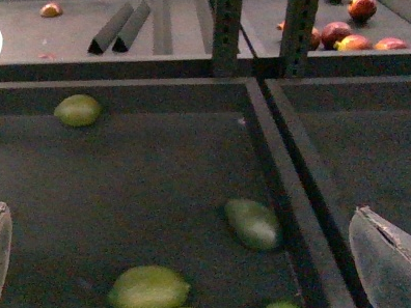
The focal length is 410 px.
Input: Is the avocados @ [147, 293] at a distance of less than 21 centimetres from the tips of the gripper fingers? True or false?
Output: False.
